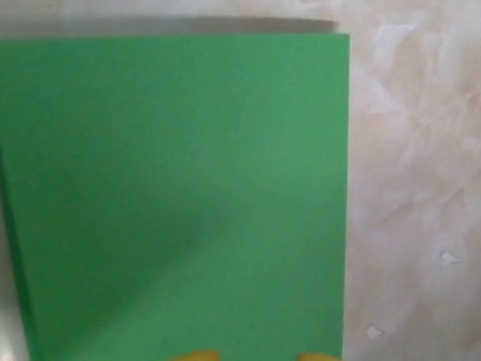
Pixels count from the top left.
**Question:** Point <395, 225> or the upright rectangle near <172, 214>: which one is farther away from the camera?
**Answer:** Probably point <395, 225>.

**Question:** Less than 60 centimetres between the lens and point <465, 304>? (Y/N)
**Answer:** Y

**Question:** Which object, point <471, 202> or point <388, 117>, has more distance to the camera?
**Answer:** Point <471, 202>, by depth.

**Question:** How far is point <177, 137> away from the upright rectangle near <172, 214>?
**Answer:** Close to 1.8 centimetres.

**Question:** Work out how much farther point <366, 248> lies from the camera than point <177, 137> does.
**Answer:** 6.5 centimetres, approximately.

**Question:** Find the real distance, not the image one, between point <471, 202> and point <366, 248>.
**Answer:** It comes to 7.3 centimetres.

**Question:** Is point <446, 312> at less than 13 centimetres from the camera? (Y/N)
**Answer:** N

